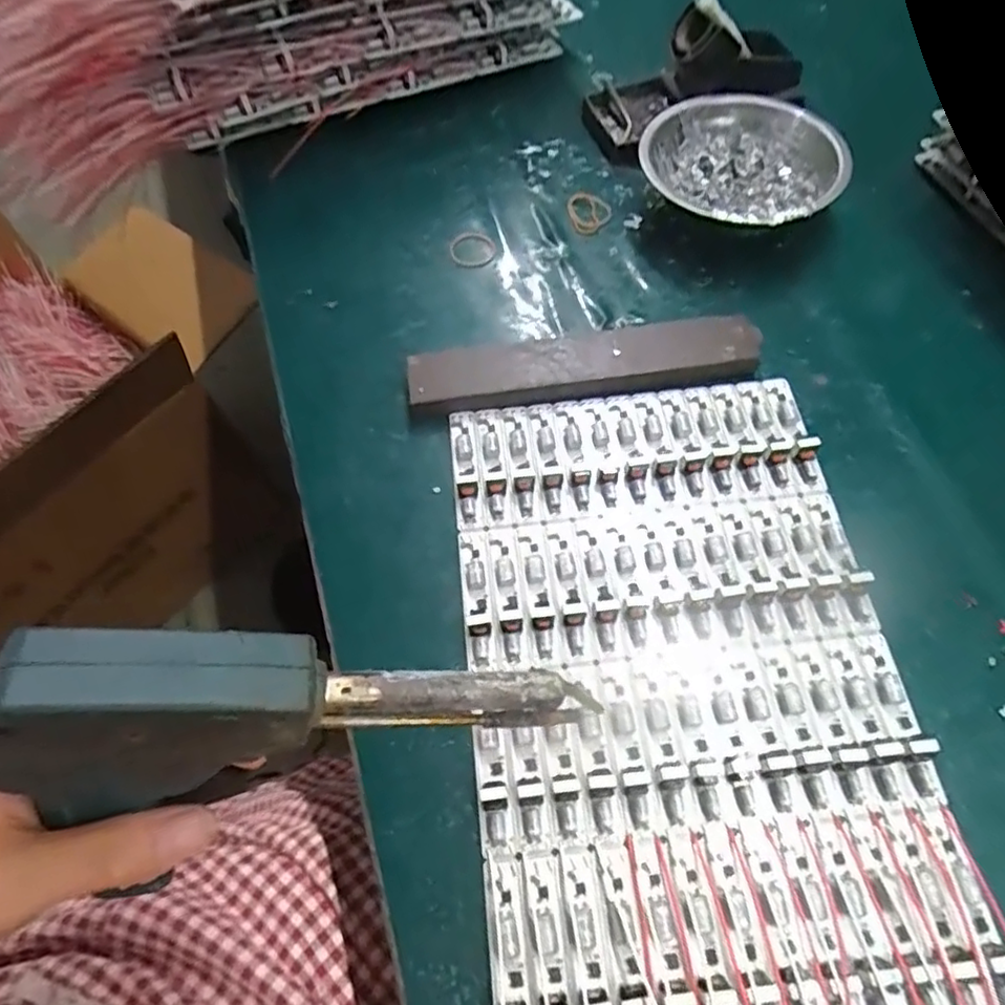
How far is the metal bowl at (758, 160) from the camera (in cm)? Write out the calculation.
Edge pixels: (639, 144), (851, 175)
True size: about 14.0 cm
Size in the image = sqrt((851 - 639)^2 + (175 - 144)^2) = 214 px
Focal length: about 660 px
Distance from the camera = focal length * true size / size in the image = 660 * 14.0 / 214 = 43.2 cm
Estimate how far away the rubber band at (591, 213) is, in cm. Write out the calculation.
Edge pixels: (567, 213), (611, 213)
True size: about 3.0 cm
Size in the image = 611 - 567 = 44 px
Distance from the camera = focal length * true size / size in the image = 660 * 3.0 / 44 = 45.0 cm
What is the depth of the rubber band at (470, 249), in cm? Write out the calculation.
Edge pixels: (449, 249), (496, 249)
True size: about 3.2 cm
Size in the image = 496 - 449 = 47 px
Distance from the camera = focal length * true size / size in the image = 660 * 3.2 / 47 = 44.9 cm
